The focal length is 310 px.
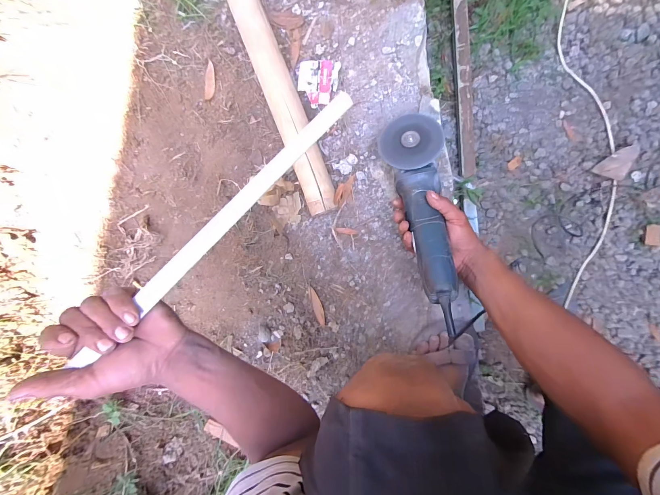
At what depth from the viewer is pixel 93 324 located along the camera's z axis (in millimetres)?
285

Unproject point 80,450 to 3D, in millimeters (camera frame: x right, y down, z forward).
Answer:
(-438, 357, 538)

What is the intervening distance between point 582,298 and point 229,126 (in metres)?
1.115

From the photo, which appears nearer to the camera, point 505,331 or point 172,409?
point 505,331

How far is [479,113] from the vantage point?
0.949 metres

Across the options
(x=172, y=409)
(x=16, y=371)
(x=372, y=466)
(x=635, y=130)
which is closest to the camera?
(x=372, y=466)

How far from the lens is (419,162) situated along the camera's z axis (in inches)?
18.80

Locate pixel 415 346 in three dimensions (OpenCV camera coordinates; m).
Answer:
(0.150, 0.174, 0.538)

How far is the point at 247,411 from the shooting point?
1.217ft

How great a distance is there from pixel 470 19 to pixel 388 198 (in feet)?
2.572

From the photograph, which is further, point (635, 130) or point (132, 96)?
point (635, 130)

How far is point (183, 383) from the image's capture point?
0.321m

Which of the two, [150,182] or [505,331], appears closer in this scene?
[505,331]

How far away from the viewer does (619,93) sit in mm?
894

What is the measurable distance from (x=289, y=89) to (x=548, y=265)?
918mm

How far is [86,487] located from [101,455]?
5.0 cm

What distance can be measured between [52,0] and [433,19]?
3.168 feet

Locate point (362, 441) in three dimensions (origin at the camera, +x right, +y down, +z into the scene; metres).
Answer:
(0.018, 0.110, 0.173)

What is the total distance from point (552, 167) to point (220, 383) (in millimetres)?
1082

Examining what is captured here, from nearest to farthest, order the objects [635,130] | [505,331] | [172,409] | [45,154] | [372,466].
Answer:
[372,466]
[505,331]
[45,154]
[172,409]
[635,130]

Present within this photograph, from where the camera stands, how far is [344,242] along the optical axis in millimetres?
573

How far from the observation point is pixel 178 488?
0.581 m

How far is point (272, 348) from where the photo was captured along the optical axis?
0.618 meters
